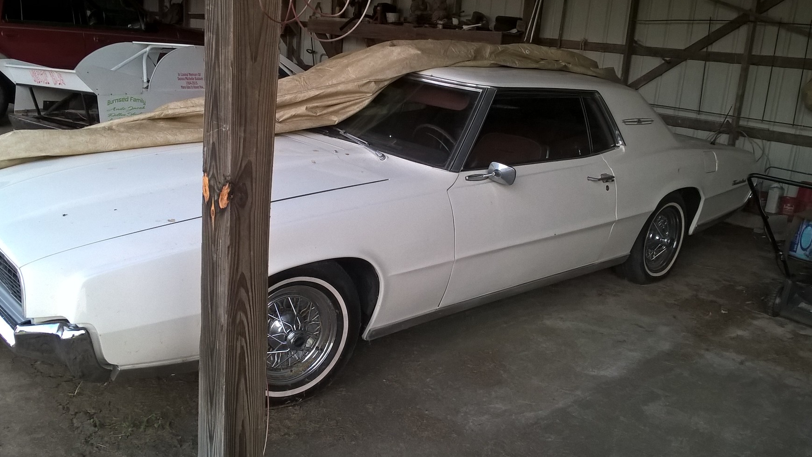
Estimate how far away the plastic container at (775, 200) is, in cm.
715.0
